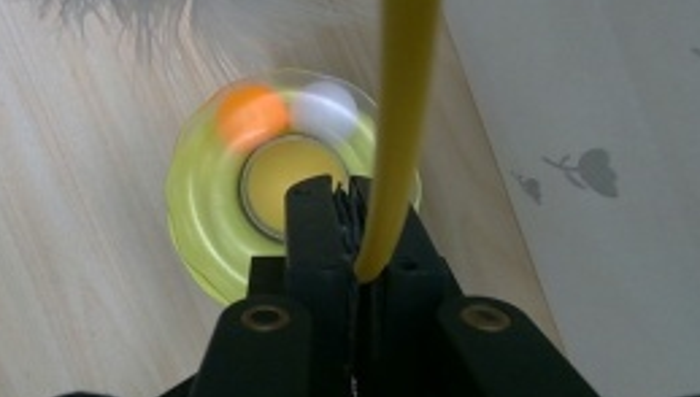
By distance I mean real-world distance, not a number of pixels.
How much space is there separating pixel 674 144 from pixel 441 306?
129mm

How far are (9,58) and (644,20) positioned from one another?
0.814 ft

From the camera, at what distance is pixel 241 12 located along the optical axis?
0.27 m

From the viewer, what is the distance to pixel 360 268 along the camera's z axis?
3.39 inches

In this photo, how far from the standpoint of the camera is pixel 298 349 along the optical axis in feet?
0.23

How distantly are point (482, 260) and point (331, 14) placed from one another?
13.9cm

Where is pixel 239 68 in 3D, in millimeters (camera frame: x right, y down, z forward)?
(-52, -61, 270)

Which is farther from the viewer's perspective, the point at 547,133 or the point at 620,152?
the point at 547,133

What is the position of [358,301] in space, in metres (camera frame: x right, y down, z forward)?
(0.001, 0.015, 0.088)

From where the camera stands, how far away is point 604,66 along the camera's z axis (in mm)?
191

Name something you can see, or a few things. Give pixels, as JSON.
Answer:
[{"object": "thin yellow wand", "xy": [412, 28]}]

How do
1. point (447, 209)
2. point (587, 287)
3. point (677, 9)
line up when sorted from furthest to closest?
1. point (447, 209)
2. point (587, 287)
3. point (677, 9)

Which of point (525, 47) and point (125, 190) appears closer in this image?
point (525, 47)

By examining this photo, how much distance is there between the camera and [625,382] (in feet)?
0.84

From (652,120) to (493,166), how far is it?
0.12 metres

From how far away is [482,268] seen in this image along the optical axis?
0.29 meters

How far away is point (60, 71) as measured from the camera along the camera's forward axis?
254 millimetres

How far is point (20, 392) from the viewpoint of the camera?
10.03 inches
